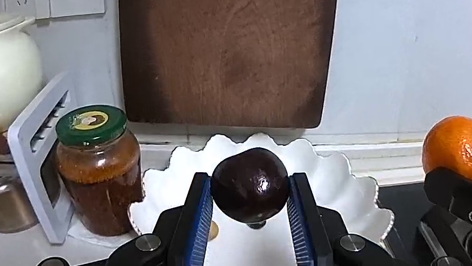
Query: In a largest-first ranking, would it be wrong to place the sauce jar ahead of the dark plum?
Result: No.
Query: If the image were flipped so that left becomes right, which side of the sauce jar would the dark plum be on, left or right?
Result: Left.
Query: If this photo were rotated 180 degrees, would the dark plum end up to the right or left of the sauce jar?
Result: Left.
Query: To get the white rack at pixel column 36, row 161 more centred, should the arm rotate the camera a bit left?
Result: Yes.
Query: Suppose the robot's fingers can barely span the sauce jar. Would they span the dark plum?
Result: Yes.
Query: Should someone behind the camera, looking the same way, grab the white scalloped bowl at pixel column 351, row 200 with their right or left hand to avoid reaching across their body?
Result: Right.
